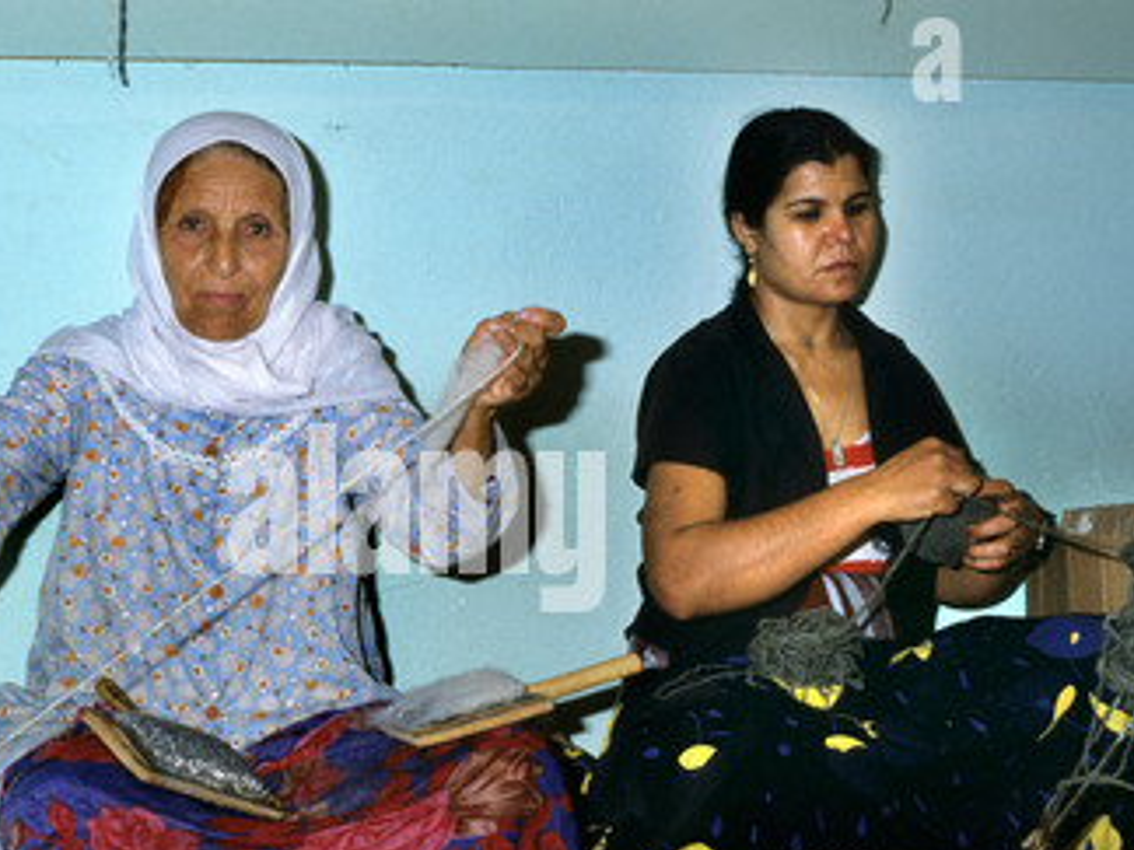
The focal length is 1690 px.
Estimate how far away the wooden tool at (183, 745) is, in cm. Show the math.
Edge pixels: (84, 710), (286, 818)
Actual span parallel to the image plane ≈ 31.5 cm
Span in pixels = √((286 − 84)² + (818 − 710)²) = 229 px
Depth = focal length × actual span / span in pixels = 1690 × 31.5 / 229 = 232.5 cm
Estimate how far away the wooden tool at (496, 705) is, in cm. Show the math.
Edge pixels: (379, 728), (645, 656)
Actual span parallel to the image plane ≈ 39.4 cm
Span in pixels = √((645 − 379)² + (728 − 656)²) = 276 px
Depth = focal length × actual span / span in pixels = 1690 × 39.4 / 276 = 241.3 cm
